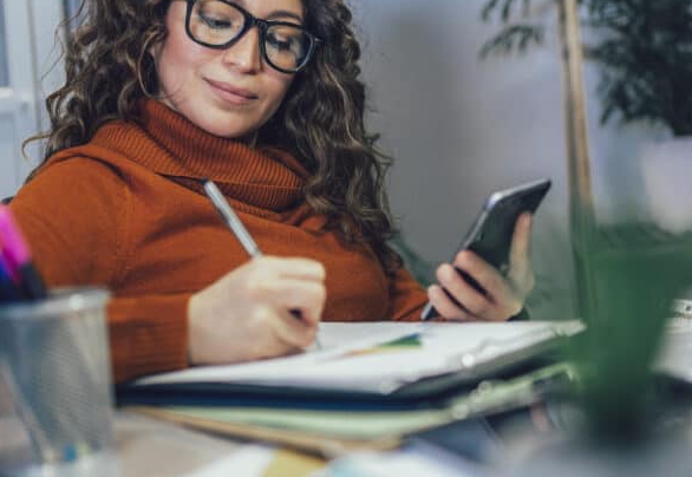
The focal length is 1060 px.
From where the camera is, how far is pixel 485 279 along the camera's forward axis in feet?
3.44

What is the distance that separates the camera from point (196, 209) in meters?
1.26

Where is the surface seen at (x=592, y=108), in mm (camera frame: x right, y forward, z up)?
(494, 2095, 262)

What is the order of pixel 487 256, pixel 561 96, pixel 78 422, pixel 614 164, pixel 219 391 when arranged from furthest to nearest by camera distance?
pixel 561 96 → pixel 487 256 → pixel 219 391 → pixel 78 422 → pixel 614 164

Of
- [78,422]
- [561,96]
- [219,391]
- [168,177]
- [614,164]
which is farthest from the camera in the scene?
[561,96]

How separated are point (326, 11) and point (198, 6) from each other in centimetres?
21

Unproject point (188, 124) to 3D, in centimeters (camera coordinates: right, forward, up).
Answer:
(-20, 134, 14)

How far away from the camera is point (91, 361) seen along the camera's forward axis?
0.57 meters

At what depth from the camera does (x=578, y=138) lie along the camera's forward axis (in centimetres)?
187

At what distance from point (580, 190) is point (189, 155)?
84 centimetres

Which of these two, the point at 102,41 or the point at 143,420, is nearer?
the point at 143,420

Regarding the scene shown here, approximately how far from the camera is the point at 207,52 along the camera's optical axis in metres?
1.32

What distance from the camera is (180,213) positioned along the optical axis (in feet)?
4.07

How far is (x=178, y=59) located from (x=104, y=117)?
12 cm

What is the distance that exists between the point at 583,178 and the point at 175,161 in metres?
0.83

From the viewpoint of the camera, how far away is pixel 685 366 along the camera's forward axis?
69cm

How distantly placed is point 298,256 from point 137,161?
0.22 meters

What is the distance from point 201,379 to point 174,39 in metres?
0.73

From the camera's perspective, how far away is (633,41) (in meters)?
1.92

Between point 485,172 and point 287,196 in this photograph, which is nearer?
point 287,196

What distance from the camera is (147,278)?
1197 mm

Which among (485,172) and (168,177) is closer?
(168,177)

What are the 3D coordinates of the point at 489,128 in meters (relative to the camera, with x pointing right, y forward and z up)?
(0.30, 2.17, 0.23)
